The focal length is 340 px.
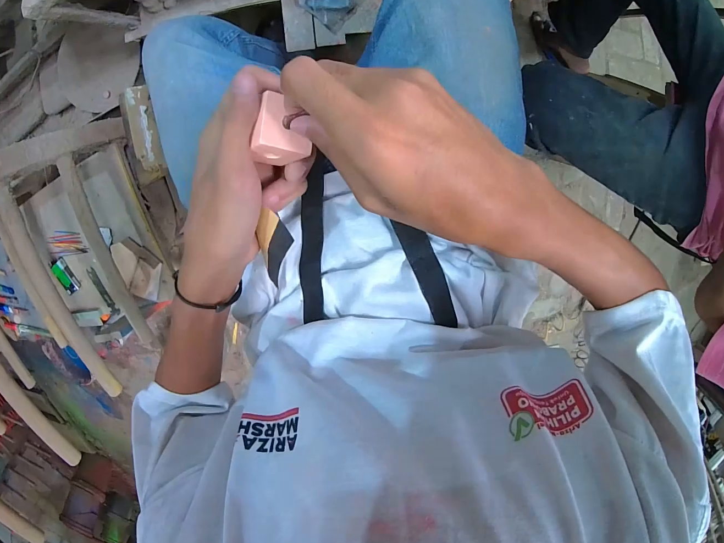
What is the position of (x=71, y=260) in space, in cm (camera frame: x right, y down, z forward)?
(-67.8, -2.4, 57.7)

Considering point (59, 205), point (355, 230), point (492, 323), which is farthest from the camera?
point (59, 205)

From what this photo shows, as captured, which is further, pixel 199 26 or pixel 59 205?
pixel 59 205

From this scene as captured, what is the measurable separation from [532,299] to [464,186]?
253 mm

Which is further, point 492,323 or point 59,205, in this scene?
point 59,205

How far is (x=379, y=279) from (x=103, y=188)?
2.007ft

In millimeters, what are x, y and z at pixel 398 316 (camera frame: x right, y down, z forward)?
(32, 39, 289)

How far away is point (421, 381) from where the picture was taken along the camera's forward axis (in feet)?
0.789

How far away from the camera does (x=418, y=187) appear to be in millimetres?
130

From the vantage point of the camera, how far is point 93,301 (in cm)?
62.5

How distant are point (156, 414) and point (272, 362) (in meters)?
0.143

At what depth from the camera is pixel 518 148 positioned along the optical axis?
292 mm

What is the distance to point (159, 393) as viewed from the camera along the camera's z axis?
10.24 inches

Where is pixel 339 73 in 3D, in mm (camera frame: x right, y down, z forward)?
(-9, -85, 127)

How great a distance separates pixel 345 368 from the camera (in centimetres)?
26.5

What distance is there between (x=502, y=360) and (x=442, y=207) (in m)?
0.152

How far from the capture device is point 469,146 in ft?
0.424

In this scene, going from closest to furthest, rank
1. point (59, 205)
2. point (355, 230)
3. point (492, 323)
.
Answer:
point (355, 230)
point (492, 323)
point (59, 205)

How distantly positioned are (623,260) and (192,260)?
278 millimetres

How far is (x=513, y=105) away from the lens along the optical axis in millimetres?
264

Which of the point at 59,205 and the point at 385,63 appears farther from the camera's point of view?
the point at 59,205

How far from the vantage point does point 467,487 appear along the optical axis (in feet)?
0.479

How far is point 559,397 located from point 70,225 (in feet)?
2.899
